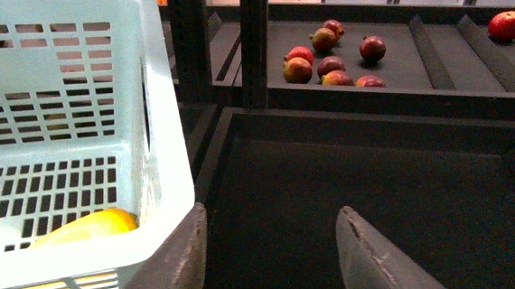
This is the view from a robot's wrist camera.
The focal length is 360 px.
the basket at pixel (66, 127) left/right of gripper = left
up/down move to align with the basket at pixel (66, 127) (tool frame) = down 5 inches
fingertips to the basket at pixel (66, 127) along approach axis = 12 inches
